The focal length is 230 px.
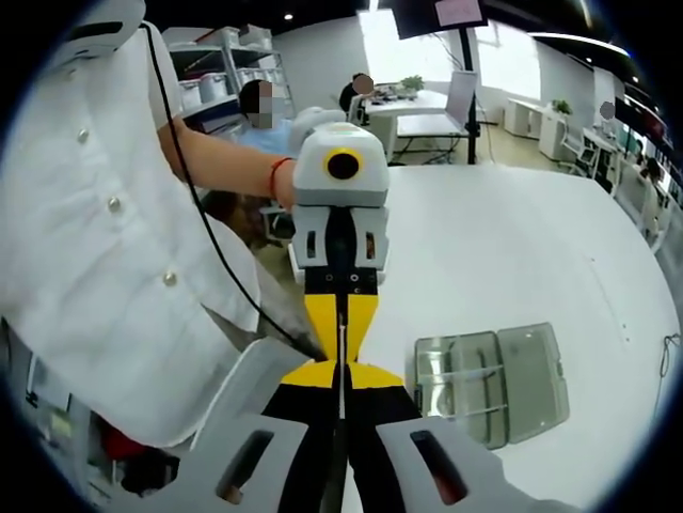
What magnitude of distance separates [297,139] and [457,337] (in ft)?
0.923

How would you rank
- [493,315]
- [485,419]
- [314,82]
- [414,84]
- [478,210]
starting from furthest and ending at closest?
1. [314,82]
2. [414,84]
3. [478,210]
4. [493,315]
5. [485,419]

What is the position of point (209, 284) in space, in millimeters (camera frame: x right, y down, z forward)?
(-137, 24, 205)

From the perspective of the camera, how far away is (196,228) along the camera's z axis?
0.675ft

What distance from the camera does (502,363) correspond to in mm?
209

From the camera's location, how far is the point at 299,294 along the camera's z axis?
1.340 meters

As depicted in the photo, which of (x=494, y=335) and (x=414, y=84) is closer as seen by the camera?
(x=494, y=335)

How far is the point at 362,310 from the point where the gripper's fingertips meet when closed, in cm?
3.9

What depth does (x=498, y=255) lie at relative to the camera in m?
0.372

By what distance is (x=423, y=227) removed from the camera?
47.0 centimetres

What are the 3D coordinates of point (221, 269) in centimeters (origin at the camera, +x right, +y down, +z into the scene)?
(-13.6, 0.9, 23.0)

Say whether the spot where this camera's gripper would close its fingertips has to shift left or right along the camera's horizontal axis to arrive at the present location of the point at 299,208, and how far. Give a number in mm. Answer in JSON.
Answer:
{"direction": "left", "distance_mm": 40}

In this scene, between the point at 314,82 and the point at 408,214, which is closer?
the point at 408,214

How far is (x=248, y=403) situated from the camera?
0.562 feet

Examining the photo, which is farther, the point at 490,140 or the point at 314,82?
the point at 314,82

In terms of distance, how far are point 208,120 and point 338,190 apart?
7.660 feet

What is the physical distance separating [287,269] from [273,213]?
20.42 inches

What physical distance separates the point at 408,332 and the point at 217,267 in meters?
0.273

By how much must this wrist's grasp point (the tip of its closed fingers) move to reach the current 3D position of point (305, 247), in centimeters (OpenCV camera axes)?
(-3.1, -7.2, 4.0)

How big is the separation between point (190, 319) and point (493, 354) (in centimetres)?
35.1

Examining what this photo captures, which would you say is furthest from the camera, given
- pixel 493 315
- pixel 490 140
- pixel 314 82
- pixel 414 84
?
pixel 314 82

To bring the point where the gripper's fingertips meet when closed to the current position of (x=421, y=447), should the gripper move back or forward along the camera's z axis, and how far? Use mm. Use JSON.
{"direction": "back", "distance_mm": 78}

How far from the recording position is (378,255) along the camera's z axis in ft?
0.543

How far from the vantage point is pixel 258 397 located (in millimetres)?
180

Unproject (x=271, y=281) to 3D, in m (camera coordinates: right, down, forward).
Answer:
(-0.120, 0.034, 0.371)

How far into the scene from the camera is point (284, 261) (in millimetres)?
1575

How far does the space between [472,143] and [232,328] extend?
1.020 m
